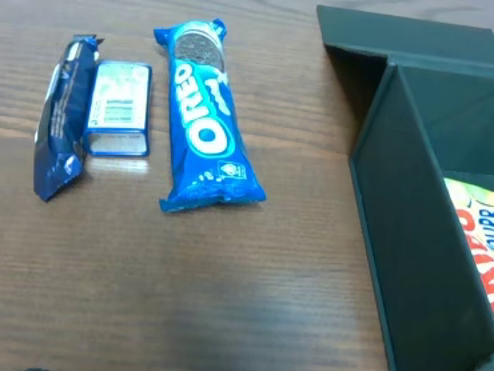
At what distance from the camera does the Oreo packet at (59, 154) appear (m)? roughly 0.244 m
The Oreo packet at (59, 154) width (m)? roughly 0.025 m
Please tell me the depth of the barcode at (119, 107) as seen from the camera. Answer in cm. roughly 28.2 cm
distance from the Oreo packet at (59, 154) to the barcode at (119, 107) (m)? roughly 0.058 m
